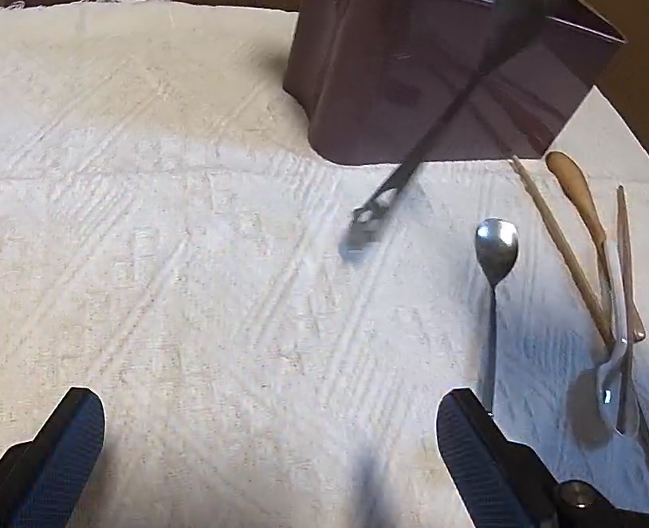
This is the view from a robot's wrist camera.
### Tell me if the spot at pixel (45, 392) is farther away than the spot at pixel (525, 494).
A) Yes
B) No
A

### How far from the camera would you say the spot at pixel (285, 491) is?
A) 10.6 centimeters
B) 22.4 centimeters
C) 15.4 centimeters
C

### Of the spot at pixel (363, 301) and the spot at pixel (29, 408), is the latter farther from the camera?
A) Yes
B) No
B

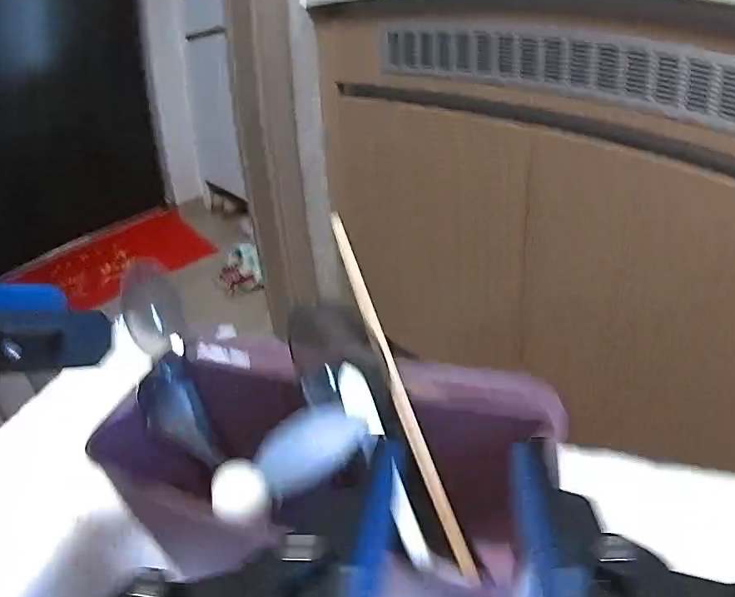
### Tell me if the spot at pixel (459, 259) is farther away than the spot at pixel (601, 320).
A) Yes
B) No
A

### How far from the camera would you say the spot at pixel (491, 365) is?
A) 47.9 centimeters
B) 88.2 centimeters
B

### Of the spot at pixel (335, 455) and the spot at pixel (276, 277), is the latter farther from the camera?
A) Yes
B) No
A

